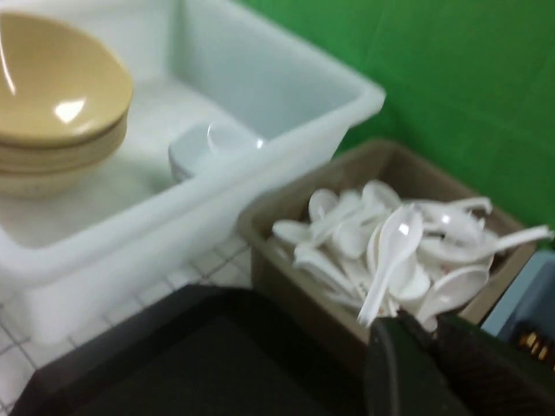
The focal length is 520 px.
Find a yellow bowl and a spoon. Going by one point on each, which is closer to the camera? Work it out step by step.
Yellow bowl: pixel (18, 77), depth ~ 62.2 cm
Spoon: pixel (457, 288), depth ~ 53.1 cm
Compare the depths: 53.1 < 62.2
Closer: spoon
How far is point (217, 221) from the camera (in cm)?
56.1
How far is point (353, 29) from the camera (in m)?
0.687
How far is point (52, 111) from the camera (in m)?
0.623
